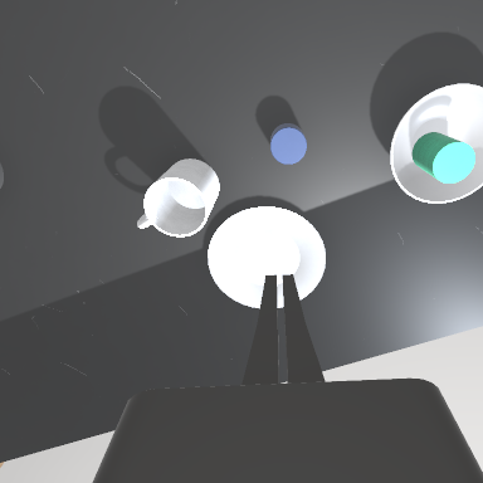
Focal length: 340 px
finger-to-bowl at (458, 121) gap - 407 mm
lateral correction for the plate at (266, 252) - left
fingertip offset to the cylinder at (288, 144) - right by 17 mm, then up by 15 mm, then forward by 295 mm
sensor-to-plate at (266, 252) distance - 542 mm
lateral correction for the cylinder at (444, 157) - right
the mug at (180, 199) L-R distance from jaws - left by 139 mm
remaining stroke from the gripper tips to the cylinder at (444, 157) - 253 mm
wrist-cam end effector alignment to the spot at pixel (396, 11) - right by 146 mm, then up by 161 mm
